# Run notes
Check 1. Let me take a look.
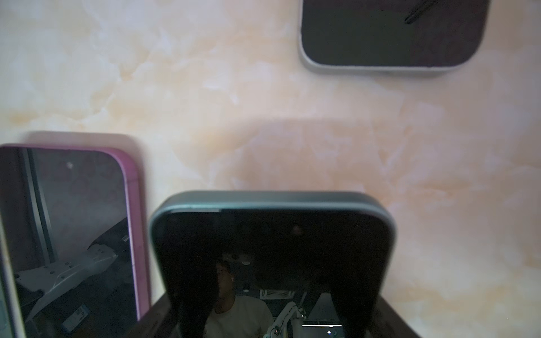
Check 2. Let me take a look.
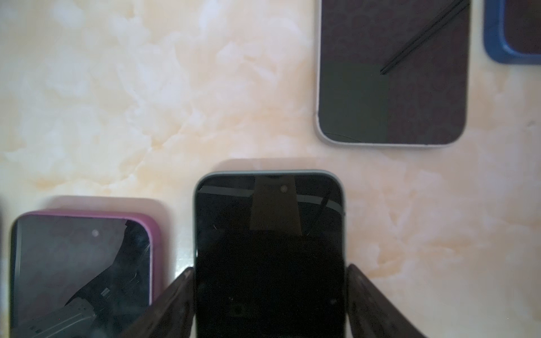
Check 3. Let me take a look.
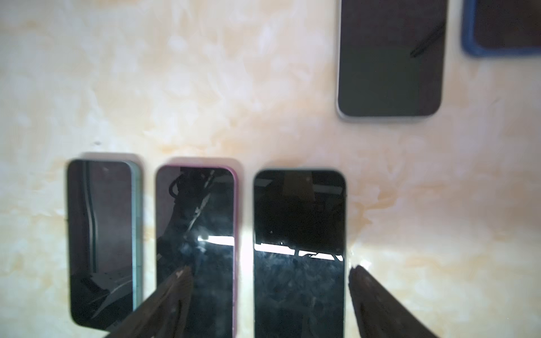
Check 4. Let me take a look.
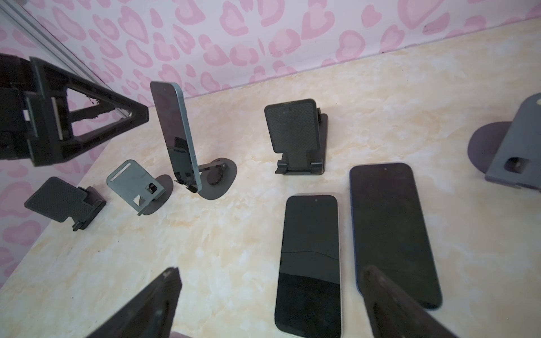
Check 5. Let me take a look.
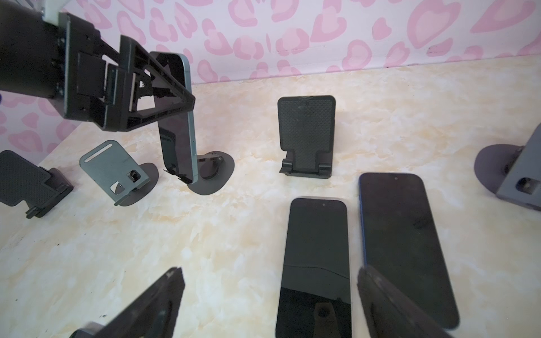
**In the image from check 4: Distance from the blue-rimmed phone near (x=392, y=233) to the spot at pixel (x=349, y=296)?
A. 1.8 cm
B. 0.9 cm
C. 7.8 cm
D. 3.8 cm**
C.

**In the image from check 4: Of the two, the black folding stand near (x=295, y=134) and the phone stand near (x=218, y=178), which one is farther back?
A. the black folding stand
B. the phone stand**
B.

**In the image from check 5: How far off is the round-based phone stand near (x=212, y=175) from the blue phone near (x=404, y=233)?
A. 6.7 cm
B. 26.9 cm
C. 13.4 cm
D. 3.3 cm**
B.

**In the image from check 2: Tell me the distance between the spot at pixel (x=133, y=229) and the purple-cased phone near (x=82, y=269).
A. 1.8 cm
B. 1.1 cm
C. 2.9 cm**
C.

